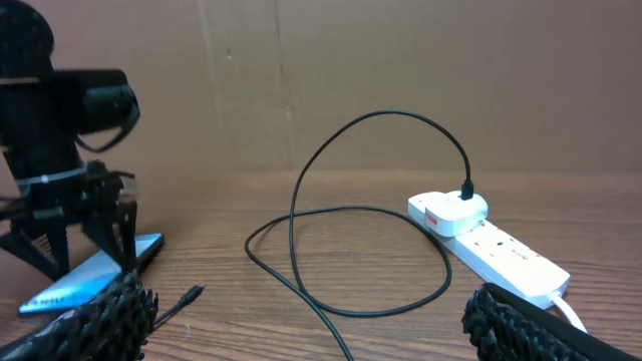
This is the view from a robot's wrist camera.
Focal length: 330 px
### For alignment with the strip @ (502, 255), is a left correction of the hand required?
no

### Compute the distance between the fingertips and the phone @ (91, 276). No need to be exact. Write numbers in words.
thirty-seven centimetres

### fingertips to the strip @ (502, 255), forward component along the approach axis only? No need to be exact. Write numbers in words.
twenty-one centimetres

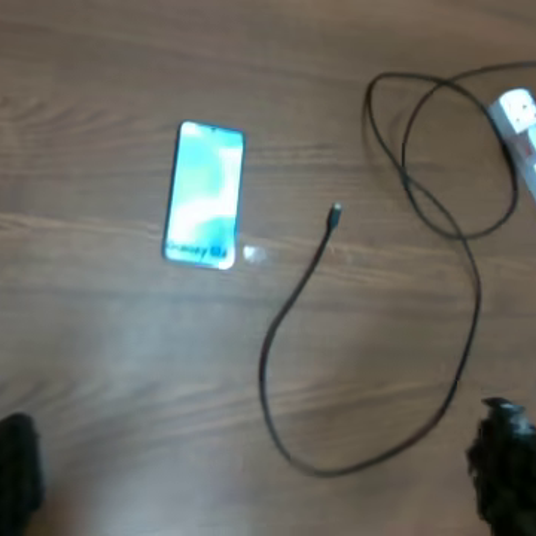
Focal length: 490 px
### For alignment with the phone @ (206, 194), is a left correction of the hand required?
yes

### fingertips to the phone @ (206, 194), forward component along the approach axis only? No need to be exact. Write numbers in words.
forty-four centimetres

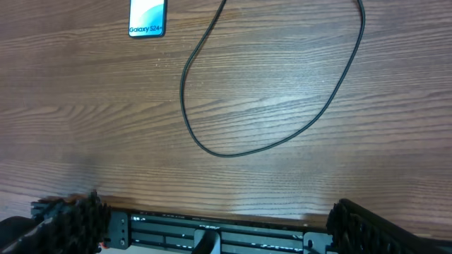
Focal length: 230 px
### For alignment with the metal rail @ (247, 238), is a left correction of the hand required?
no

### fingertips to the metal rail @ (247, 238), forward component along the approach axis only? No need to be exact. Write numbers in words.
eighteen centimetres

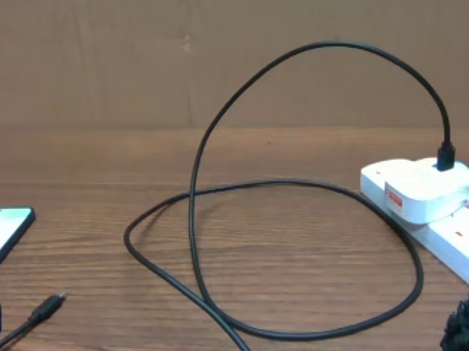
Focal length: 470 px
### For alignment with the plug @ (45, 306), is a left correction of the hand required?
yes

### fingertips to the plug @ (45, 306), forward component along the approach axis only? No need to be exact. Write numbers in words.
twenty centimetres

